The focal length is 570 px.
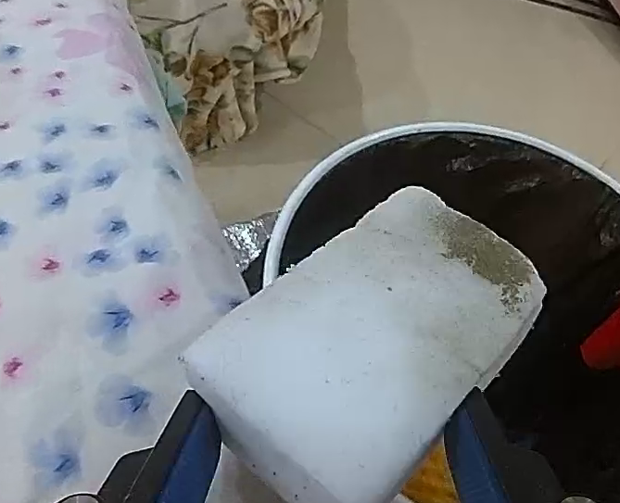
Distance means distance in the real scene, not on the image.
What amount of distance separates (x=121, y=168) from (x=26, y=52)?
10.3cm

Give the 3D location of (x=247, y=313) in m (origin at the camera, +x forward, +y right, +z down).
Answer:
(0.116, -0.013, 0.013)

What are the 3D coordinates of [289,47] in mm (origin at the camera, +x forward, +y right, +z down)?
(864, -34, -322)

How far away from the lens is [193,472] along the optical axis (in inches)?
3.73

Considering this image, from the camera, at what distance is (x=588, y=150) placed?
3.660 ft

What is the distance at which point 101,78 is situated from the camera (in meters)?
0.23

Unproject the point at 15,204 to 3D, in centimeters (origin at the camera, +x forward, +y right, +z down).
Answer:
(17.9, -10.2, -1.6)

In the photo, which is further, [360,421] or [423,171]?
[423,171]

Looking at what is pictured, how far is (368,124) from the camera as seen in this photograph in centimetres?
103.3

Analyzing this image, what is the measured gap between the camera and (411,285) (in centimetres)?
12.0

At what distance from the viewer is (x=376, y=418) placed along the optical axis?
0.326 ft

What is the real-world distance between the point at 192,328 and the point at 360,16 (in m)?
1.31

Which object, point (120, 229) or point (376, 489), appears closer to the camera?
point (376, 489)

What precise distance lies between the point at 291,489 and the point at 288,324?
1.28 inches

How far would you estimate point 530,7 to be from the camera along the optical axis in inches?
61.65

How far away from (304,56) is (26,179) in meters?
0.79

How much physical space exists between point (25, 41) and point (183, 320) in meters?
0.18

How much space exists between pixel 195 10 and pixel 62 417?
0.67 m

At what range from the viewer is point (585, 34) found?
1519 millimetres

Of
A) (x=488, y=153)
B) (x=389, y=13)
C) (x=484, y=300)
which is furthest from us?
(x=389, y=13)

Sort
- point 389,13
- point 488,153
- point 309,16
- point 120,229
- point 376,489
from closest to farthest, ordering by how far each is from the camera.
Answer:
point 376,489 < point 120,229 < point 488,153 < point 309,16 < point 389,13

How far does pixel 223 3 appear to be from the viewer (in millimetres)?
696

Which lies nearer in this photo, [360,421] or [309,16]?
[360,421]
